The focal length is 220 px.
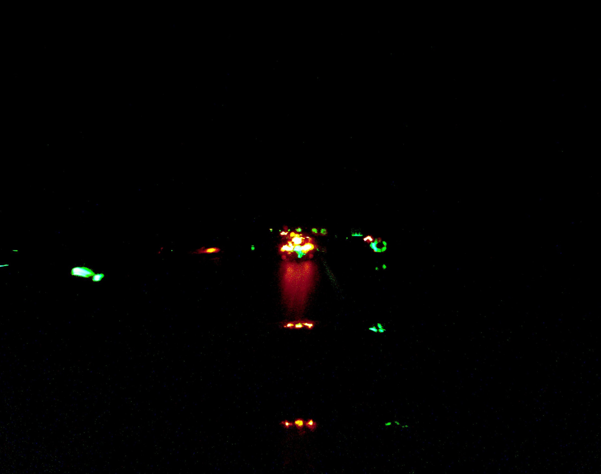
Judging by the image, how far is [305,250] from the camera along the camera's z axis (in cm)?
1447

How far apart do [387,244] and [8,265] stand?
18.5m

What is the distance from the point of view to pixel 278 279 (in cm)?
839

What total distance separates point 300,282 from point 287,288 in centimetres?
83

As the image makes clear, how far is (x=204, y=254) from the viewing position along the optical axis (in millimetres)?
9234

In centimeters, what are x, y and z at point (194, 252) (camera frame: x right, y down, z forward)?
(-411, 61, 839)

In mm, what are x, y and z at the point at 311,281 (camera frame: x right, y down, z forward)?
(221, 1536, 7682)

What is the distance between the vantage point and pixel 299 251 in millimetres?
14498

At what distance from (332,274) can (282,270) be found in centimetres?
284

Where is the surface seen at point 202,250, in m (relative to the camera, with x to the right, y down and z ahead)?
(-4.04, 0.58, 8.87)

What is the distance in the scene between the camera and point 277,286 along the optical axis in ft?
23.1

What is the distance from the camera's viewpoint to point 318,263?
516 inches

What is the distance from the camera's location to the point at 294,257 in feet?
47.3

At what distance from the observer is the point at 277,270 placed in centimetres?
1041

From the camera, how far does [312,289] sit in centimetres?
683
